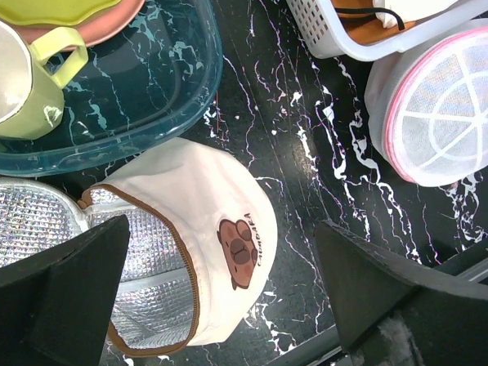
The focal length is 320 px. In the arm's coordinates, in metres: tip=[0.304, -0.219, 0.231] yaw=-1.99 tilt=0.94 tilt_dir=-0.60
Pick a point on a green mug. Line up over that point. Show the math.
Green mug: pixel (15, 100)
Going straight down, the gripper lands at: (194, 216)
Error right in the picture ~ -0.135 m
Error up in the picture ~ 0.087 m
Picture right, in the arm's axes = (cos(yaw), sin(yaw)) = (cos(-1.99), sin(-1.99)) = (-0.407, -0.913)
Picture up, in the arm's axes = (-sin(yaw), cos(yaw)) = (0.913, -0.407)
Move = error right * picture right + error up * picture up = -0.135 * (-0.407, -0.913) + 0.087 * (0.913, -0.407) = (0.134, 0.088) m
Target = tip + move = (0.304, -0.219) + (0.134, 0.088) = (0.438, -0.131) m
Length of the move = sqrt(0.134**2 + 0.088**2) = 0.160 m
Lined up already (within 0.02 m)? 0.160 >= 0.02, so no
